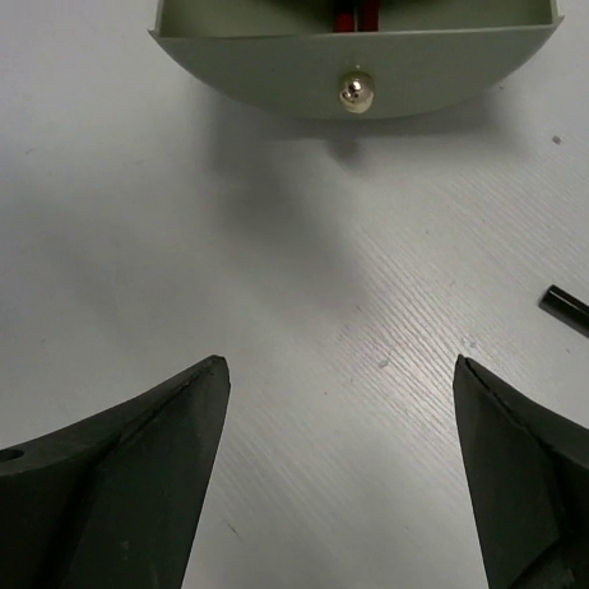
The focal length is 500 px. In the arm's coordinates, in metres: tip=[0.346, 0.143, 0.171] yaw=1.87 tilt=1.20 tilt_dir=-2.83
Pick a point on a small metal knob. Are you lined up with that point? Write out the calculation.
Small metal knob: pixel (356, 94)
Spot straight below the gripper: (357, 421)
Error right in the picture: about 0.000 m
Error up in the picture: about 0.179 m
Picture right, in the arm's axes = (cos(yaw), sin(yaw)) = (cos(1.87), sin(1.87)) = (-0.295, 0.956)
Picture up, in the arm's axes = (-sin(yaw), cos(yaw)) = (-0.956, -0.295)
Move = error right * picture right + error up * picture up = 0.000 * (-0.295, 0.956) + 0.179 * (-0.956, -0.295) = (-0.171, -0.053) m
Goal = tip + move = (0.346, 0.143) + (-0.171, -0.053) = (0.175, 0.090) m
Length of the move = sqrt((-0.171)^2 + (-0.053)^2) = 0.179 m
Lined up (within 0.02 m)? 0.179 >= 0.02, so no
